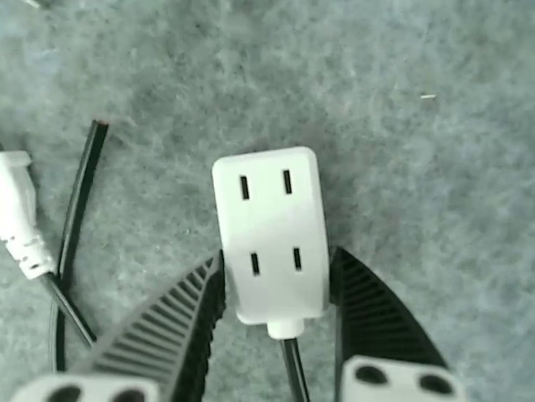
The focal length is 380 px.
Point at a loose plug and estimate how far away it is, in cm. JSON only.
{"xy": [17, 210], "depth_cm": 12.6}
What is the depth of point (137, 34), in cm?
11.7
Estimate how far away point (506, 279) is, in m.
0.132
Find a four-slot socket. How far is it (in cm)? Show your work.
Location: (267, 210)
Opposite edges: (224, 252), (326, 238)
Apparent size = sqrt((326 - 224)^2 + (252 - 238)^2) = 103 px
True size: about 2.9 cm
Distance = focal length * true size / apparent size = 380 * 2.9 / 103 = 10.7 cm
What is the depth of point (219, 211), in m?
0.104
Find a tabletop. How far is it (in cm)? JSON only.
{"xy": [418, 126], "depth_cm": 12.2}
